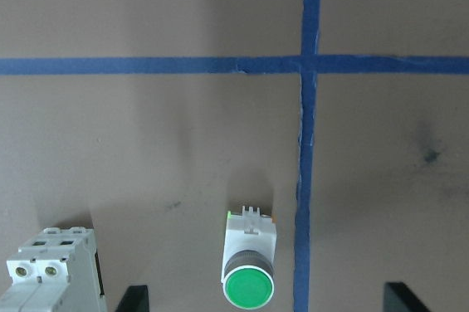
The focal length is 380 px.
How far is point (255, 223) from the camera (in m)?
0.233
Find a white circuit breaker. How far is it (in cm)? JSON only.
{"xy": [52, 306], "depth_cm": 20.6}
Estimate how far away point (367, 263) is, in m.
0.264
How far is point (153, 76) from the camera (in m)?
0.233
